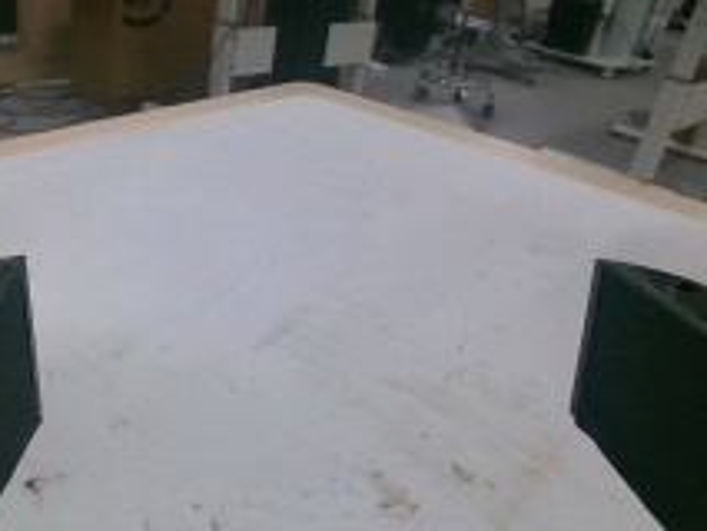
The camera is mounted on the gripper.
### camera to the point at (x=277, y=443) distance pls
Maybe 25.4cm.

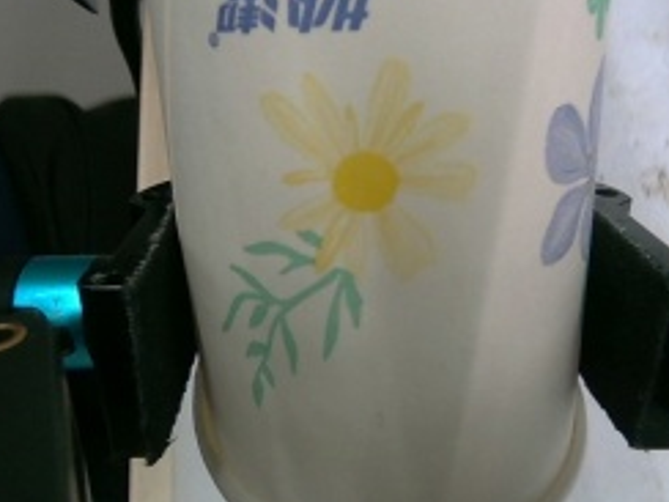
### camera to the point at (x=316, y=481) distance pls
Maybe 8.5cm.

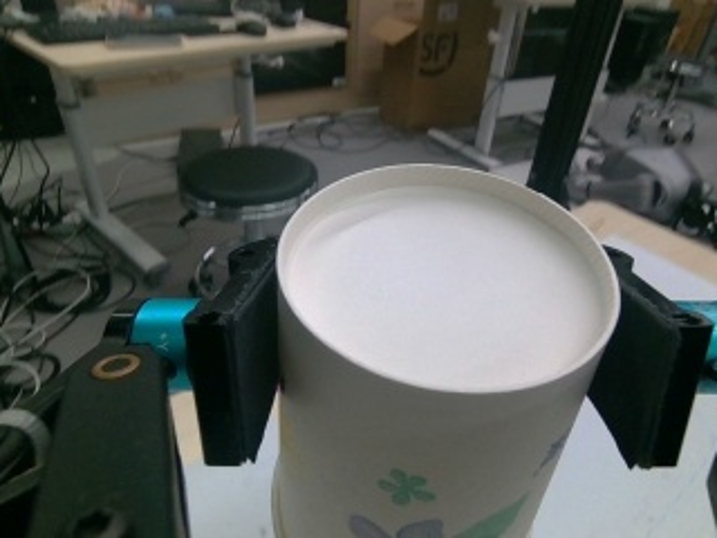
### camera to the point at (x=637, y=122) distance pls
Maybe 284.8cm.

